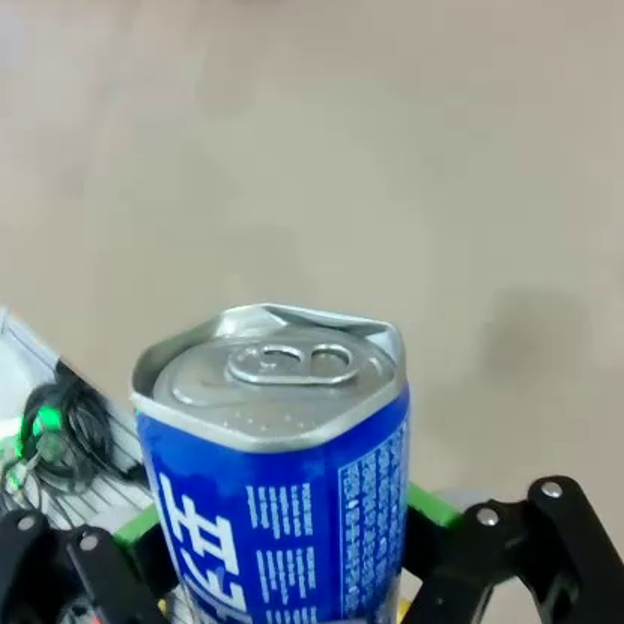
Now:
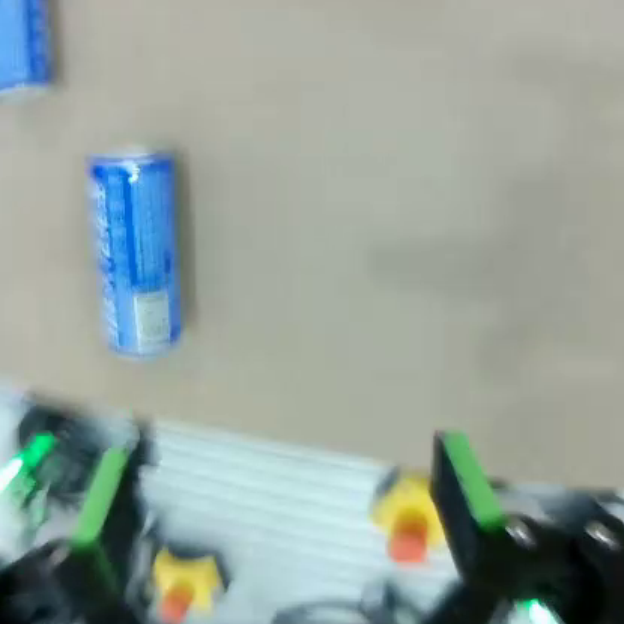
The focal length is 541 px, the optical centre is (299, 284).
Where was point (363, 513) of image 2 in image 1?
hidden
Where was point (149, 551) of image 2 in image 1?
hidden
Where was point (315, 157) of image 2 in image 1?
[445, 249]
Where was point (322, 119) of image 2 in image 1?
[467, 214]
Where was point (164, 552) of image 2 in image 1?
hidden
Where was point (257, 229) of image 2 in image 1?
[359, 300]
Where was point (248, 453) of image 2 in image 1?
hidden
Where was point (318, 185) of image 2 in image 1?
[437, 279]
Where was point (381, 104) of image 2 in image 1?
[531, 221]
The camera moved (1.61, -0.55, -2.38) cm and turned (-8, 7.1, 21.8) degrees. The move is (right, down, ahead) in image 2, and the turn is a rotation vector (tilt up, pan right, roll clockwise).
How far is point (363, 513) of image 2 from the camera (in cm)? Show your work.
In image 1: hidden, so can't triangulate
Depth ≈ 56.4 cm
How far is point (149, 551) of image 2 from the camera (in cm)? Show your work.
In image 1: hidden, so can't triangulate
Depth ≈ 66.0 cm
